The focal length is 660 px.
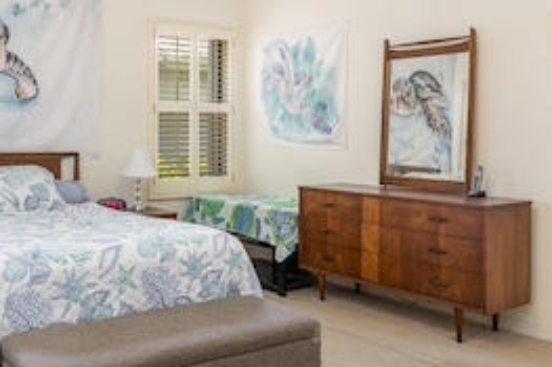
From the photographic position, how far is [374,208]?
14.8ft

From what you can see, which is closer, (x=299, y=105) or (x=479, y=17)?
(x=479, y=17)

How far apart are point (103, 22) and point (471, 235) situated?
3.16 m

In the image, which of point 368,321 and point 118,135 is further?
point 118,135

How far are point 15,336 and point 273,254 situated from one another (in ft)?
9.30

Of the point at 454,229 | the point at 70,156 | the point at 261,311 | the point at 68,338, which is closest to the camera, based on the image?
the point at 68,338

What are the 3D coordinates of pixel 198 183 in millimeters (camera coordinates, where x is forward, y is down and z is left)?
(5906, -3, 718)

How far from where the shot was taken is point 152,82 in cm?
550

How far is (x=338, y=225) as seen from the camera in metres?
4.75

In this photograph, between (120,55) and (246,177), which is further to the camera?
(246,177)

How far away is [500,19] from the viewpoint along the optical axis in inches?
173

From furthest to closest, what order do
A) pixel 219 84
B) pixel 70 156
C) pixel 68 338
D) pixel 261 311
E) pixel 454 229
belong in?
pixel 219 84, pixel 70 156, pixel 454 229, pixel 261 311, pixel 68 338

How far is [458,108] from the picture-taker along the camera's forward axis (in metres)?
4.57

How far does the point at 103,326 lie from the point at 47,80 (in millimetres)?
2810

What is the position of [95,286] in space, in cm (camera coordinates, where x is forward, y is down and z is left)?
(286, 46, 81)

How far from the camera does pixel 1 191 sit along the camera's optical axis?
13.2 ft

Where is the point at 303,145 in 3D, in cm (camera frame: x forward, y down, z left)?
(568, -33, -20)

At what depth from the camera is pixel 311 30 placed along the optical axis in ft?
18.1

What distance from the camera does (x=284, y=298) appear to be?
5.02m

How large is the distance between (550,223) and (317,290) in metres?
1.71

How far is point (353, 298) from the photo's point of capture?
5.08m

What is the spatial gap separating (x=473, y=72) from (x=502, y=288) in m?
1.35

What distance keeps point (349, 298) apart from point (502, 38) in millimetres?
2063
